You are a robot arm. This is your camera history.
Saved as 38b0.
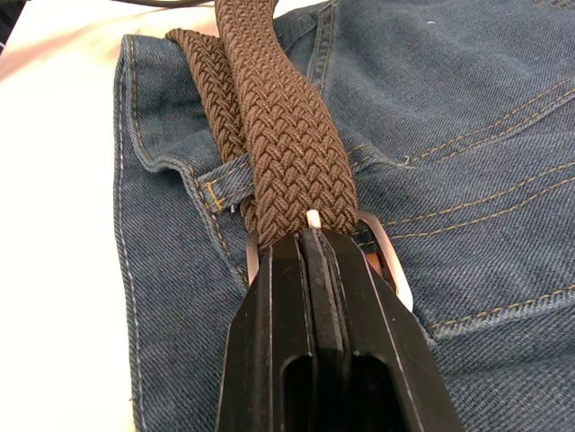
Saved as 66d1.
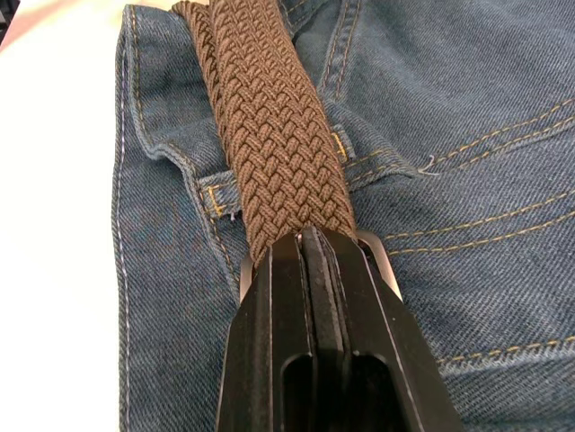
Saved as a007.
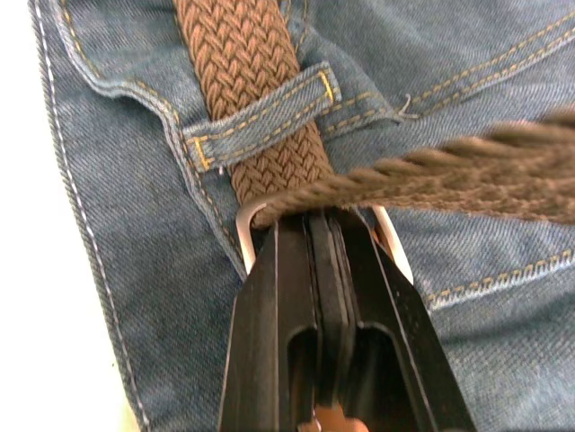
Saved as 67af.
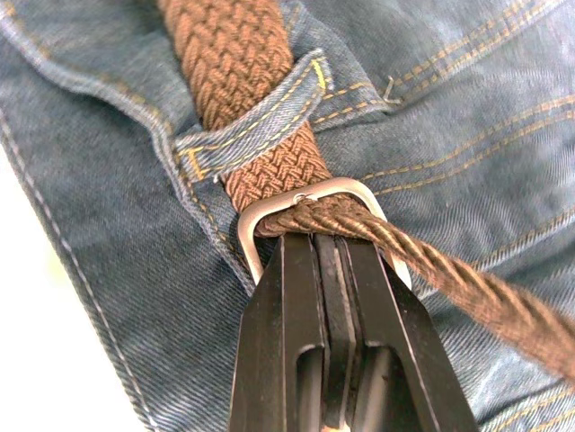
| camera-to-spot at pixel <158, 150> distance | 9 centimetres. |
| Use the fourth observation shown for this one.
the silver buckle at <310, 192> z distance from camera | 9 centimetres. |
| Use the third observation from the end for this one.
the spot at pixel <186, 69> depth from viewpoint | 16 centimetres. |
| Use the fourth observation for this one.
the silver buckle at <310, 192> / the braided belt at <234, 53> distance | 4 centimetres. |
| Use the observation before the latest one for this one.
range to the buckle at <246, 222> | 9 centimetres. |
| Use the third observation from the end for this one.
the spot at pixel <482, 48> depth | 15 centimetres. |
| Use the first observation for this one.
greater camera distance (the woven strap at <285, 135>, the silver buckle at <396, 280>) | The woven strap. |
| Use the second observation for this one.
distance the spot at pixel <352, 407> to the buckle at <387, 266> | 4 centimetres. |
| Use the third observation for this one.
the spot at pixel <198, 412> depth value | 9 centimetres. |
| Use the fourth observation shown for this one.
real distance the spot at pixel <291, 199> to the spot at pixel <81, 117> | 6 centimetres. |
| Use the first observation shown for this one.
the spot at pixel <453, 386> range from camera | 8 centimetres. |
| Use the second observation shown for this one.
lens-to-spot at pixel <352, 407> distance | 6 centimetres. |
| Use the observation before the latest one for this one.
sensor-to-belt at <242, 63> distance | 11 centimetres. |
